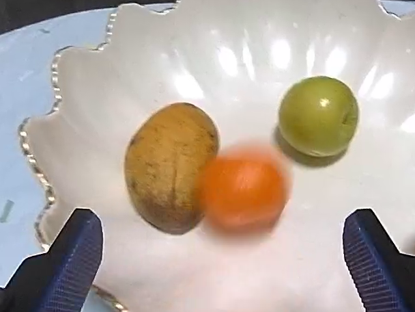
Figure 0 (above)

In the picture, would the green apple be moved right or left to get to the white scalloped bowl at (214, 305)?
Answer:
Left
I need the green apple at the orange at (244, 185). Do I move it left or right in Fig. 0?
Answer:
Left
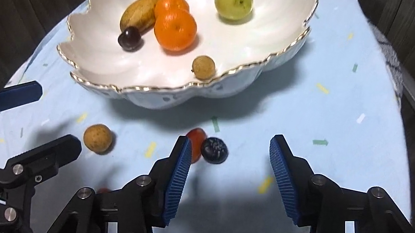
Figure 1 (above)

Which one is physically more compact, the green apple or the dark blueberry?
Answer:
The dark blueberry
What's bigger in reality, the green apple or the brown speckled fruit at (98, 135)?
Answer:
The green apple
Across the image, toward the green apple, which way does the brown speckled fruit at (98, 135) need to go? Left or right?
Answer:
Right
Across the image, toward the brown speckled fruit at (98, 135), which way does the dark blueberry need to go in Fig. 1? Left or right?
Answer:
Left
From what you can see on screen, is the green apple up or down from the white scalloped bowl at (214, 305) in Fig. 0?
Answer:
Up
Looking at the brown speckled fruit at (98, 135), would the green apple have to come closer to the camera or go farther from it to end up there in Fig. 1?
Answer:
Closer
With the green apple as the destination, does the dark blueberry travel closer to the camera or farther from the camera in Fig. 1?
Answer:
Farther
